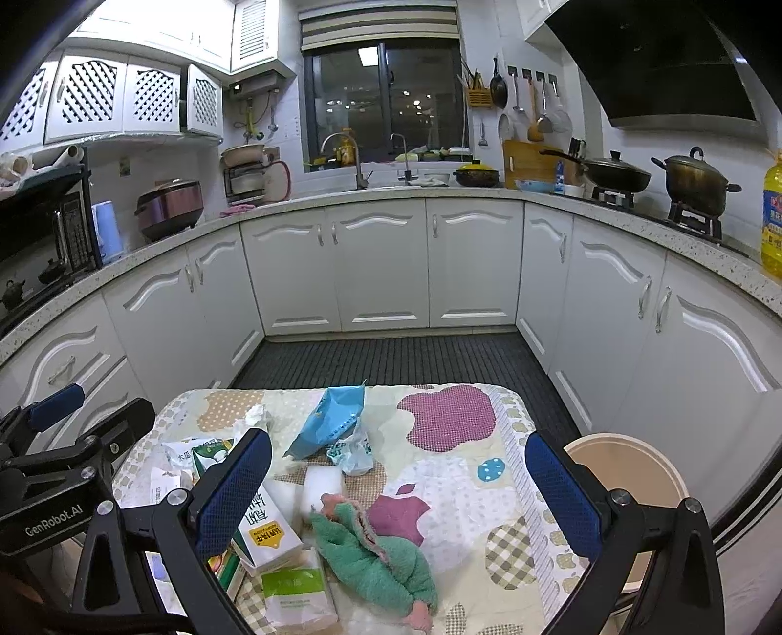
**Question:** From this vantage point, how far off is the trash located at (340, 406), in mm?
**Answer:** The camera is 337 millimeters from the trash located at (340, 406).

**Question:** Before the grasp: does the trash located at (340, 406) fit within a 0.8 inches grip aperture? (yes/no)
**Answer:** no

